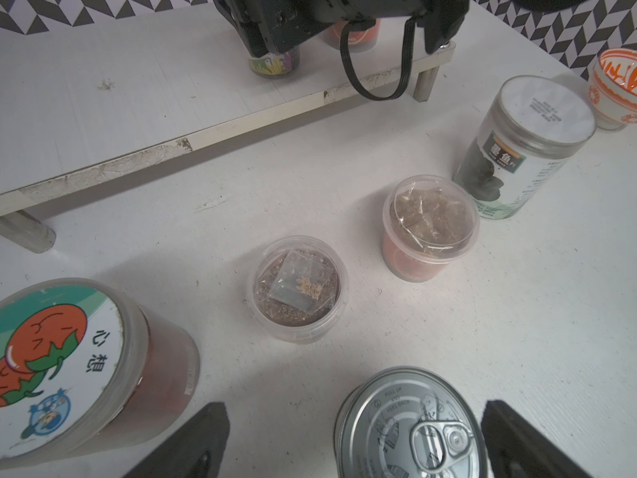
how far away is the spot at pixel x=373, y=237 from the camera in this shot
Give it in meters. 0.274 meters
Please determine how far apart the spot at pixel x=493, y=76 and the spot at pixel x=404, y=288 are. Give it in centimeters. 38.8 centimeters
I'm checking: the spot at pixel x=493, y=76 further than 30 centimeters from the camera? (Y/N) Y
